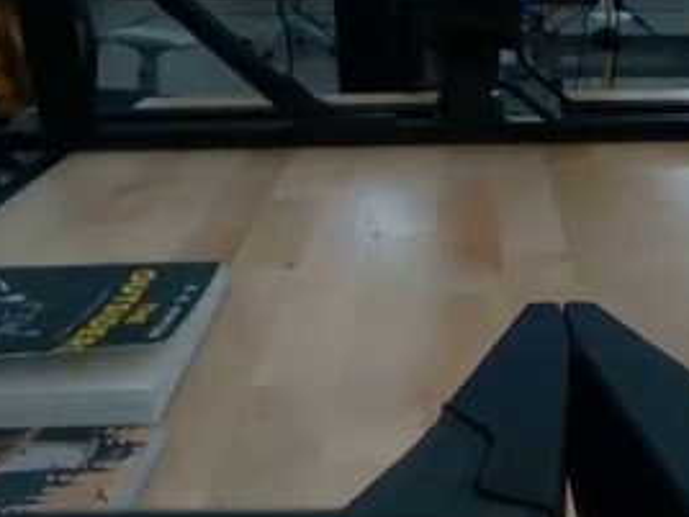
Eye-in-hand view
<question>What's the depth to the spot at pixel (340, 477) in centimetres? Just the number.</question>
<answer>35.9</answer>
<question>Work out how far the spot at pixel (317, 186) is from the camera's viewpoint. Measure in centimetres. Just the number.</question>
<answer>68.4</answer>
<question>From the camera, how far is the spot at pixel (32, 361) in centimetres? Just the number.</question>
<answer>43.6</answer>
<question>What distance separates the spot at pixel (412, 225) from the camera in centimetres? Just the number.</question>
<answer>59.8</answer>
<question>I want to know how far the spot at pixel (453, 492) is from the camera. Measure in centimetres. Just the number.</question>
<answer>6.1</answer>
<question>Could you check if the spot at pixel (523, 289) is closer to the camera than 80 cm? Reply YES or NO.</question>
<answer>YES</answer>
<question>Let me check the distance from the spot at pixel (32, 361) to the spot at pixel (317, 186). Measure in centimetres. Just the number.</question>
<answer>29.9</answer>
